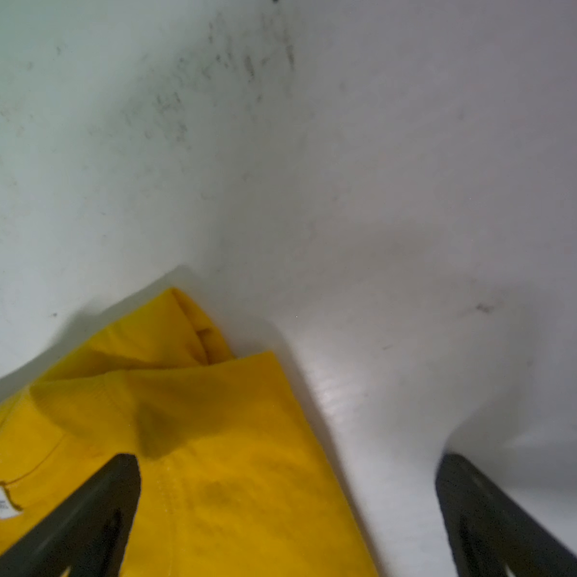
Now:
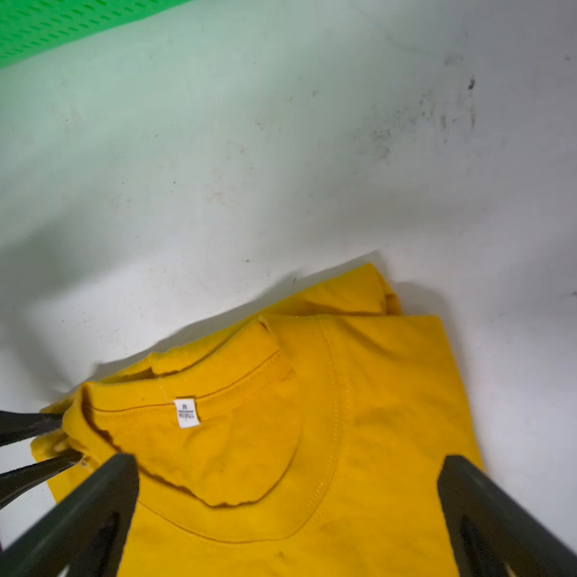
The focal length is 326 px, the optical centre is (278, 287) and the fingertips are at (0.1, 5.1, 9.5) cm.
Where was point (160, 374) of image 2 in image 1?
out of view
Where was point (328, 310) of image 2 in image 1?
[123, 363]
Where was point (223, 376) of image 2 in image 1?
[19, 461]
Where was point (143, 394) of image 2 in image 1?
out of view
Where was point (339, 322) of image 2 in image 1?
[132, 382]
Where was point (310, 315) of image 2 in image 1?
[98, 375]
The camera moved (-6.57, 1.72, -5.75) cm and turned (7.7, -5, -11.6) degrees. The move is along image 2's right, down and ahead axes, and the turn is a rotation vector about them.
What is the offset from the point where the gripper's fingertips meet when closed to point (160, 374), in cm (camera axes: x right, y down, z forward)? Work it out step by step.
Same point in image 1: out of view, so can't triangulate
Estimated depth: about 18.7 cm
Right of the camera: about -6.8 cm
Down from the camera: about 4.7 cm
From the fingertips = (right, down, depth) - fingertips = (-6.8, 4.7, 18.7) - (0.1, 5.1, 9.5) = (-6.9, -0.4, 9.2) cm
Between the fingers? no
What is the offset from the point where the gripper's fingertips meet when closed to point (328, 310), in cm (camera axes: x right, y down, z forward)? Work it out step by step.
Same point in image 1: (123, 363)
Lens distortion: small
Corrected for the turn = (123, 363) rotated by (-7.7, 5, 11.6) degrees = (136, 376)
Parallax in x = 136 - 328 = -192 px
Pixels from centre = 136 - 278 = -142 px
Depth = (focal length * move right - pixels from centre * move ahead) / parallax = (326 * (-6.57) - (-142) * (-5.75)) / (-192) = (-2141.82 - 816.5) / (-192) = -2958.32 / (-192) = 15.4 cm
Right of the camera = (x - centre x) * depth / focal length = (328 - 278) * 15.4 / 326 = 2.4 cm
Down from the camera = (y - centre y) * depth / focal length = (310 - 287) * 15.4 / 326 = 1.1 cm
From the fingertips = (right, down, depth) - fingertips = (2.4, 1.1, 15.4) - (0.1, 5.1, 9.5) = (2.3, -4.0, 5.9) cm
Between the fingers? no
